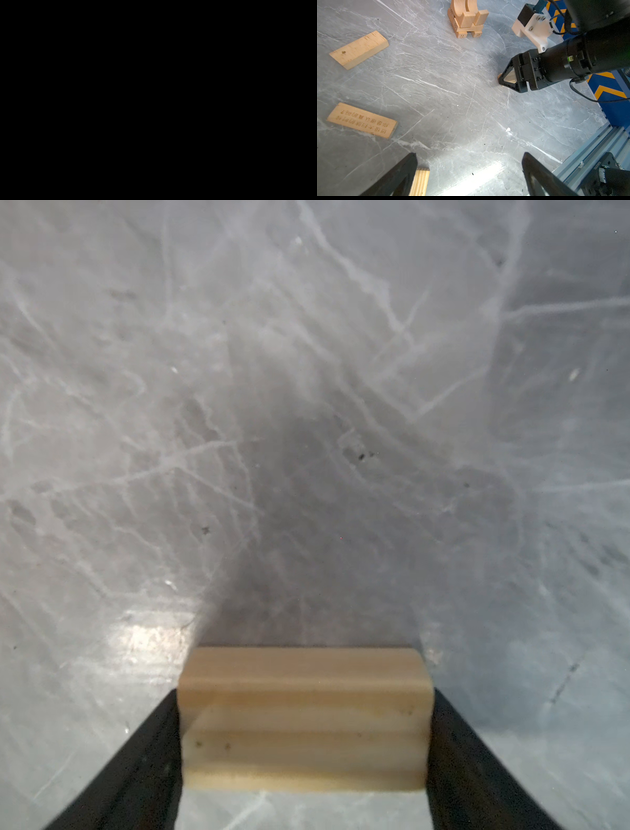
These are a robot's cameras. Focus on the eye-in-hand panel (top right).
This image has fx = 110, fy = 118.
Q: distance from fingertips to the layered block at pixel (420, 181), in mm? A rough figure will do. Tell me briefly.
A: About 111 millimetres.
